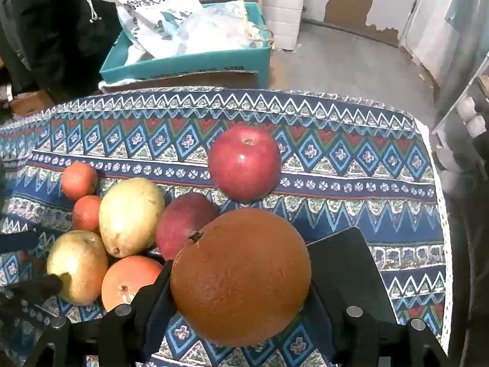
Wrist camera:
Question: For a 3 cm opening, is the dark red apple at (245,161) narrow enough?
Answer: No.

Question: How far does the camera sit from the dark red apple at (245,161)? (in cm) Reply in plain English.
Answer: From the viewpoint of this photo, the dark red apple at (245,161) is 19.2 cm away.

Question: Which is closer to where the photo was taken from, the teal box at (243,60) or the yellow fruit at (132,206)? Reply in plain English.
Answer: Comparing how far the teal box at (243,60) and the yellow fruit at (132,206) are from the camera, the nearer is the yellow fruit.

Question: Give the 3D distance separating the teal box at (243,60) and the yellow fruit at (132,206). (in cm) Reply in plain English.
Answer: The Euclidean distance from the teal box at (243,60) to the yellow fruit at (132,206) measures 35.2 cm.

